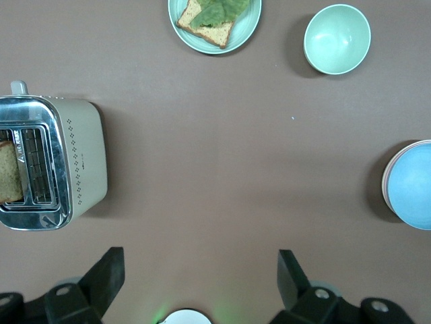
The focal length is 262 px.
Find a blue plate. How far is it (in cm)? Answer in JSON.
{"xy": [415, 185], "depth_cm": 61.1}
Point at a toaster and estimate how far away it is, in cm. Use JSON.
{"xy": [82, 155], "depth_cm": 51.9}
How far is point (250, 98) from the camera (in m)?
0.605
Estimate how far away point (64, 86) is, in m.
0.608
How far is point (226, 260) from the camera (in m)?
0.683
